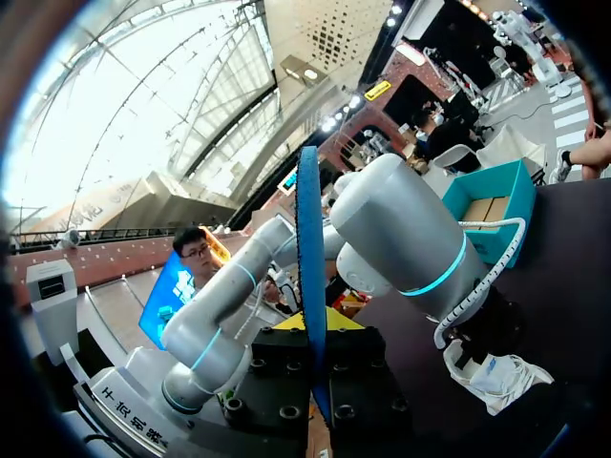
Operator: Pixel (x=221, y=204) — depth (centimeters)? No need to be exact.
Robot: About 646 centimeters.
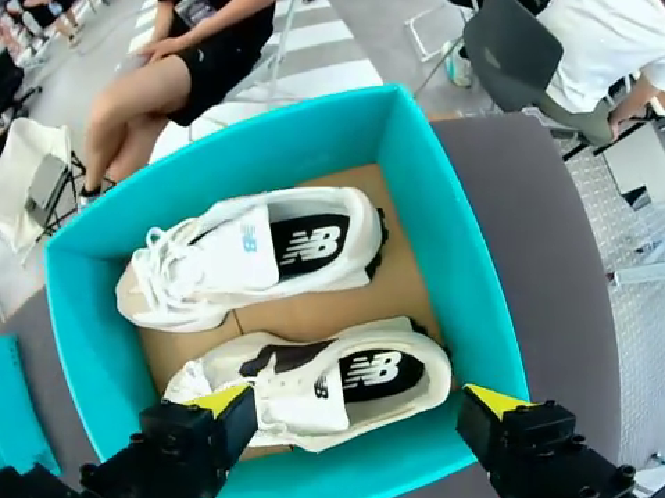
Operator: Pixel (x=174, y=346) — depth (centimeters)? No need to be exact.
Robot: About 30 centimeters.
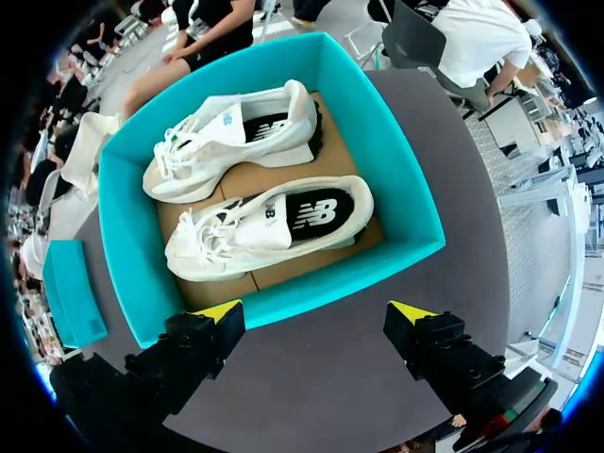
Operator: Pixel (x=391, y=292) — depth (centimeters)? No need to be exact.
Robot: About 30 centimeters.
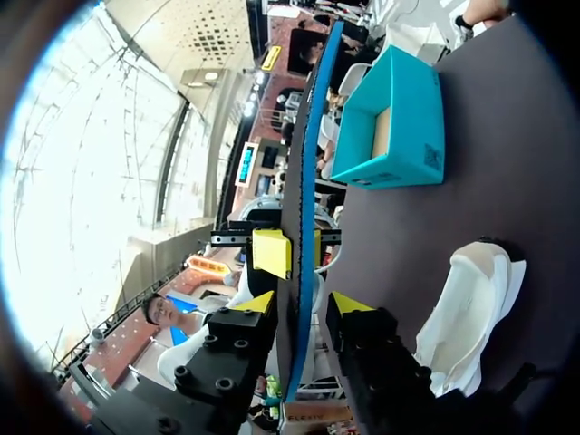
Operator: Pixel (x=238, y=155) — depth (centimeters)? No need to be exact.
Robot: About 665 centimeters.
